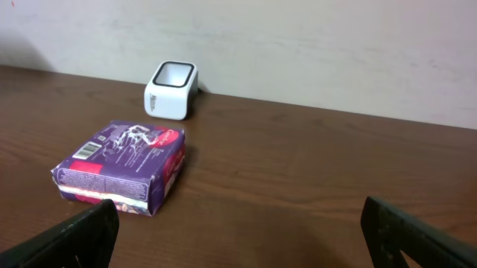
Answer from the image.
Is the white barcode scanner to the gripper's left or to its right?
Left.
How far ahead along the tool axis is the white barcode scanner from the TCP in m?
~0.376 m.
